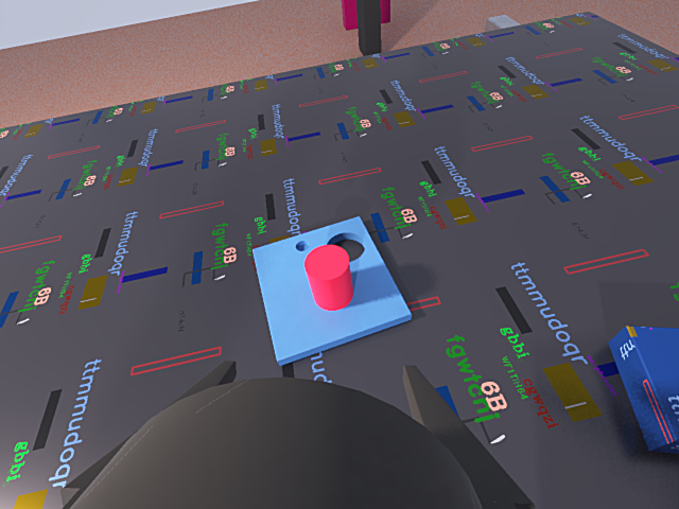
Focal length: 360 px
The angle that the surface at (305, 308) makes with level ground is 0°.
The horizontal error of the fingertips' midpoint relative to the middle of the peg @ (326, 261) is 0.097 m.
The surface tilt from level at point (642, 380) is 89°.
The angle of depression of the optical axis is 50°.
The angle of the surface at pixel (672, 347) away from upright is 90°.
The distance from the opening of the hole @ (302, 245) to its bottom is 0.005 m.
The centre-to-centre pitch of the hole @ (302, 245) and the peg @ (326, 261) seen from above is 0.056 m.
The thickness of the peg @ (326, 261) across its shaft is 0.030 m.
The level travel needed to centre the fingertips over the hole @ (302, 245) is 0.149 m.
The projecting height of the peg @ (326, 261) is 0.038 m.
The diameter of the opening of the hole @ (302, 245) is 0.012 m.
